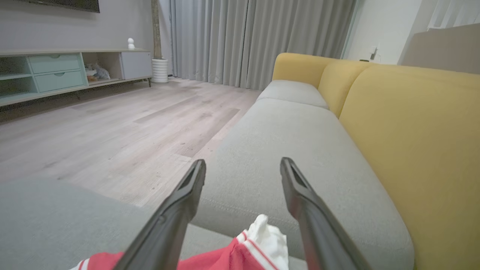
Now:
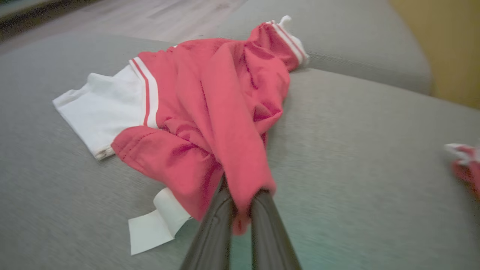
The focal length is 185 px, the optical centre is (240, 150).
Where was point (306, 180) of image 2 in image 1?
out of view
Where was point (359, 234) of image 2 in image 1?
out of view
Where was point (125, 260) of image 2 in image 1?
out of view
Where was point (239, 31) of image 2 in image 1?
[215, 188]
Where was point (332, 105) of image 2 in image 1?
out of view
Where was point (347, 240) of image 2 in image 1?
out of view
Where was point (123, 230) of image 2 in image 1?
out of view
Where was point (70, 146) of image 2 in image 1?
out of view
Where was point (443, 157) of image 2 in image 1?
out of view
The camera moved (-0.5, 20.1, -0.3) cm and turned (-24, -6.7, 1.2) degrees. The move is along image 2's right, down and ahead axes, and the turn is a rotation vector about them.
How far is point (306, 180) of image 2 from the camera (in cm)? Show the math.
Match in image 1: out of view, so can't triangulate
Depth ≈ 15.8 cm
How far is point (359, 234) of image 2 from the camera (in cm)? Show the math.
Match in image 1: out of view, so can't triangulate
Depth ≈ 13.3 cm
